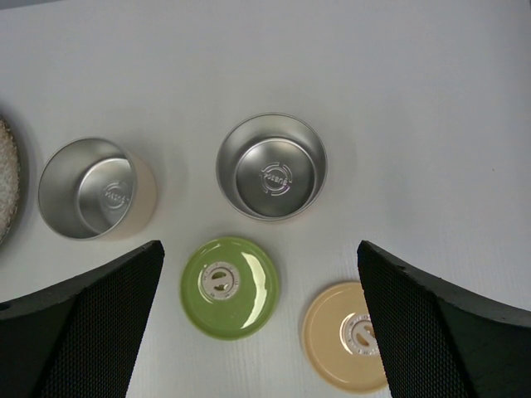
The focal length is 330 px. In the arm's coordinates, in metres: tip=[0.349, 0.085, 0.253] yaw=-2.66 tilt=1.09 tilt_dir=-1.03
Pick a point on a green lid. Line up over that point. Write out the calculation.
Green lid: at (229, 281)
Spot straight below the gripper: (281, 261)
Offset right in the image ≈ -0.059 m
Offset up in the image ≈ -0.023 m
Image right, in the arm's axes = (cos(yaw), sin(yaw)) = (cos(-2.66), sin(-2.66)) = (-0.886, -0.463)
Image up, in the arm's axes = (-sin(yaw), cos(yaw)) = (0.463, -0.886)
Move = offset right × image right + offset up × image up = -0.059 × (-0.886, -0.463) + (-0.023) × (0.463, -0.886) = (0.042, 0.048) m
New position = tip + move = (0.349, 0.085) + (0.042, 0.048) = (0.391, 0.133) m
Length of the move = √(0.042² + 0.048²) = 0.064 m
Lined up already (within 0.02 m)? 0.064 ≥ 0.02, so no
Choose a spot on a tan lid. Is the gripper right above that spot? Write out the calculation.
Tan lid: at (340, 344)
Spot straight below the gripper: (281, 261)
Offset right in the image ≈ 0.064 m
Offset up in the image ≈ -0.089 m
Image right, in the arm's axes = (cos(yaw), sin(yaw)) = (cos(-2.66), sin(-2.66)) = (-0.886, -0.463)
Image up, in the arm's axes = (-sin(yaw), cos(yaw)) = (0.463, -0.886)
Move = offset right × image right + offset up × image up = 0.064 × (-0.886, -0.463) + (-0.089) × (0.463, -0.886) = (-0.098, 0.049) m
New position = tip + move = (0.349, 0.085) + (-0.098, 0.049) = (0.251, 0.134) m
Length of the move = √((-0.098)² + 0.049²) = 0.110 m
Lined up (within 0.02 m)? 0.110 ≥ 0.02, so no
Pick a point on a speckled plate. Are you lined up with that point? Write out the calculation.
Speckled plate: at (10, 161)
Spot straight below the gripper: (281, 261)
Offset right in the image ≈ -0.354 m
Offset up in the image ≈ 0.126 m
Image right, in the arm's axes = (cos(yaw), sin(yaw)) = (cos(-2.66), sin(-2.66)) = (-0.886, -0.463)
Image up, in the arm's axes = (-sin(yaw), cos(yaw)) = (0.463, -0.886)
Move = offset right × image right + offset up × image up = -0.354 × (-0.886, -0.463) + 0.126 × (0.463, -0.886) = (0.372, 0.052) m
New position = tip + move = (0.349, 0.085) + (0.372, 0.052) = (0.721, 0.137) m
Length of the move = √(0.372² + 0.052²) = 0.376 m
Lined up (within 0.02 m)? 0.376 ≥ 0.02, so no
